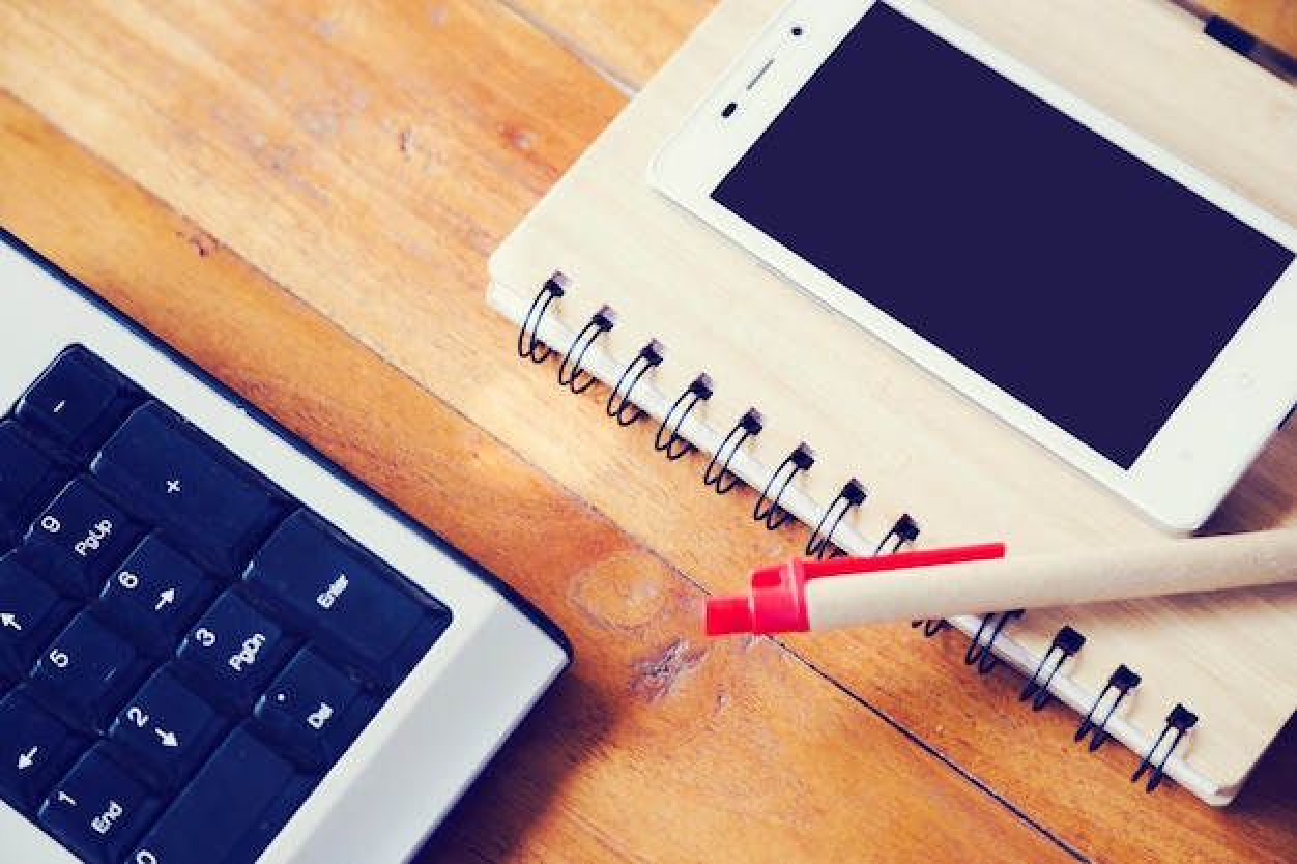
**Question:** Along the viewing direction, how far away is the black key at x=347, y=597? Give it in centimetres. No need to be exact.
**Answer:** 41 cm.

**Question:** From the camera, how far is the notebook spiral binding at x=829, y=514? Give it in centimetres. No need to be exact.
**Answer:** 44 cm.

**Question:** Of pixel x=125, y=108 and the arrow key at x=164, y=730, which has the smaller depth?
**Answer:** The arrow key at x=164, y=730.

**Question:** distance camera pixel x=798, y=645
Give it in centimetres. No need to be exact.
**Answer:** 44 cm.

